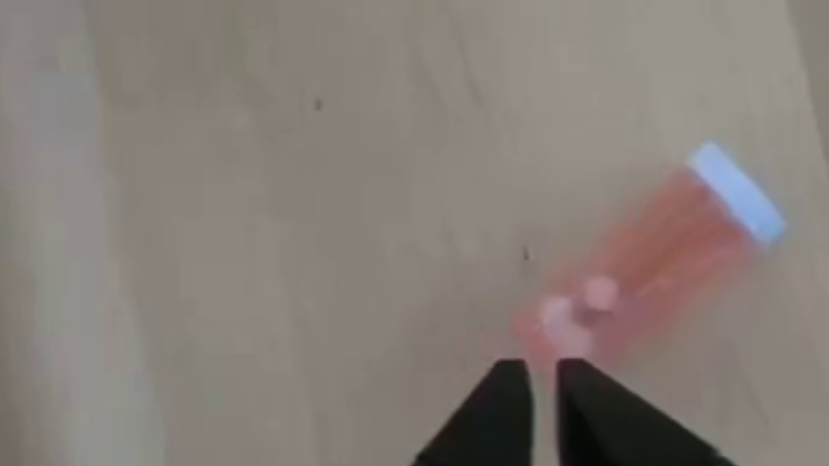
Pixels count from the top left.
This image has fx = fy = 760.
i need the depth for the small orange bottle
183 millimeters
width of the small orange bottle?
25 millimeters
What's the physical length of the small orange bottle?
66 millimeters
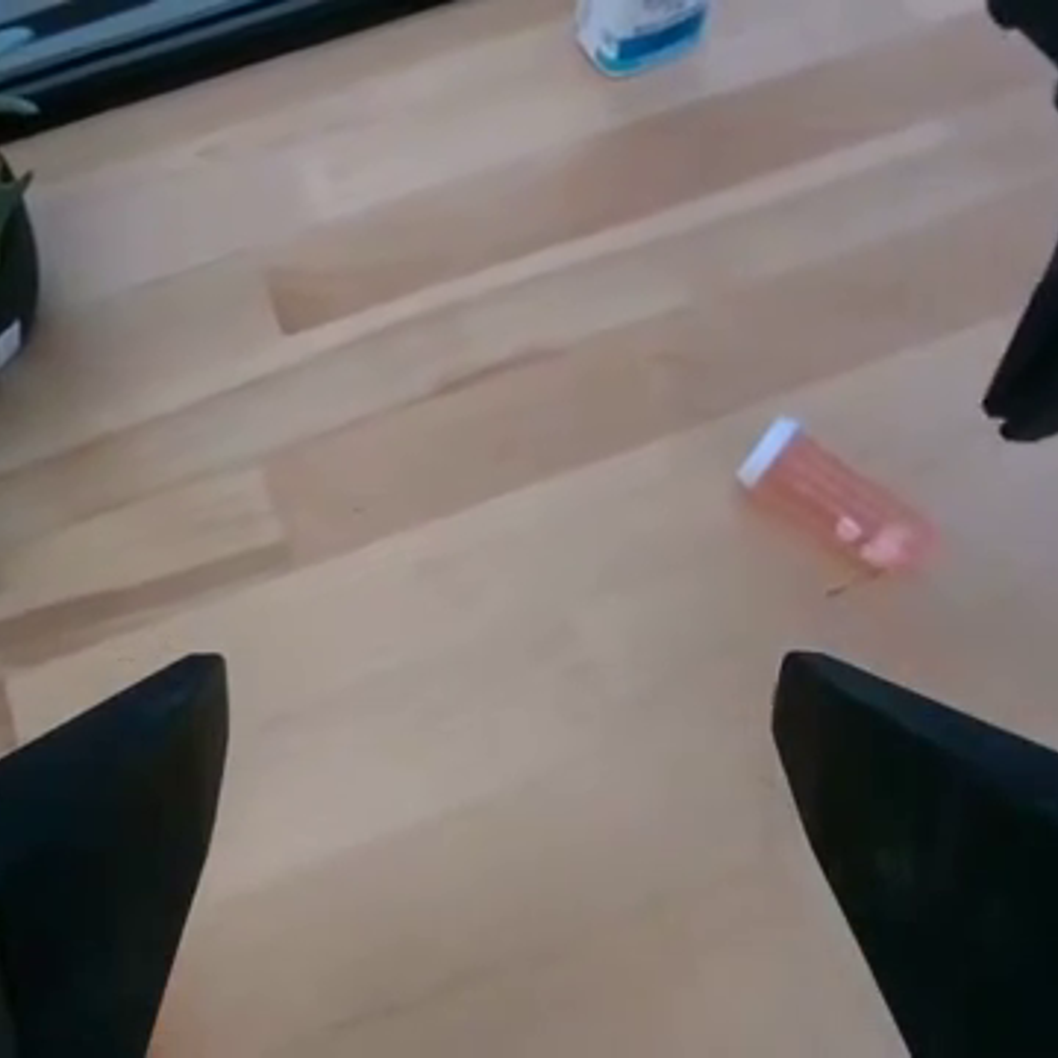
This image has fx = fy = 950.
i need the depth for the pink-orange bottle
332 millimeters
What's the physical length of the pink-orange bottle?
68 millimeters
